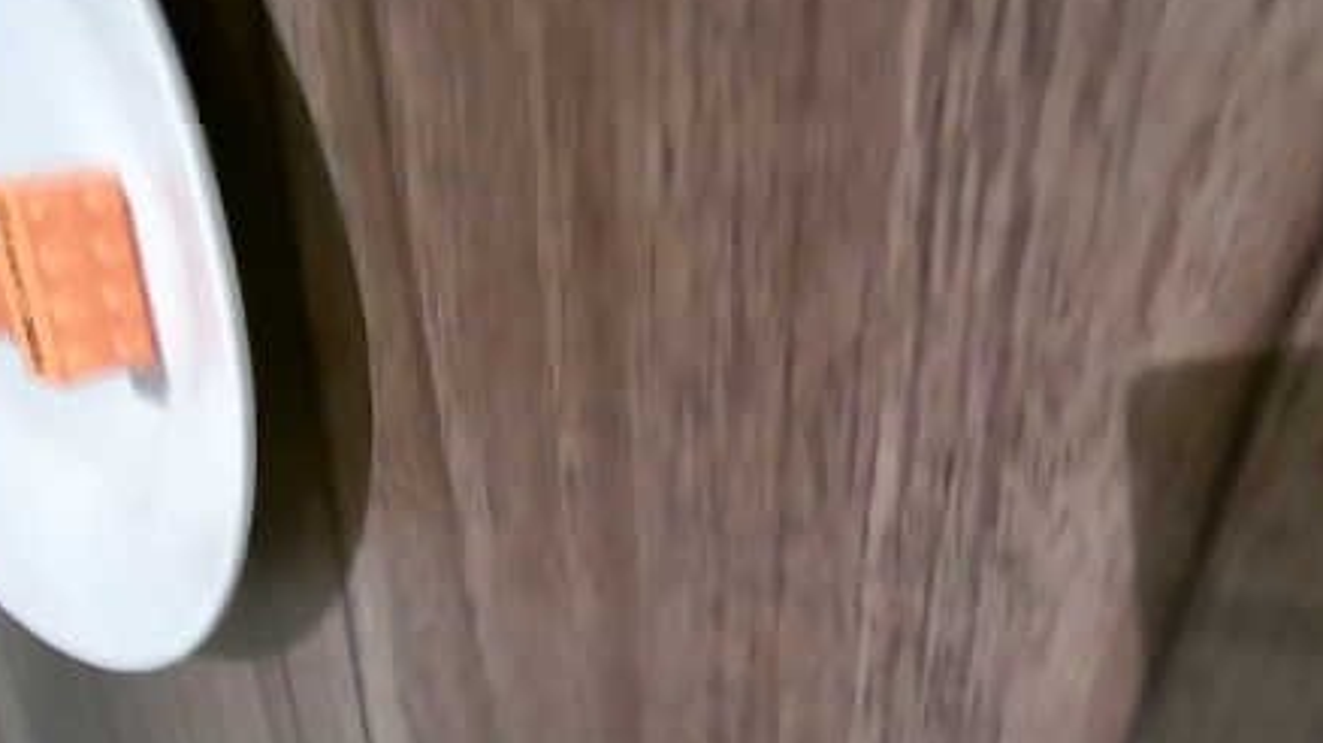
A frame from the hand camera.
Measured from the camera, the lego block at (77, 297) is 179mm away.
The estimated length of the lego block at (77, 297) is 32mm.
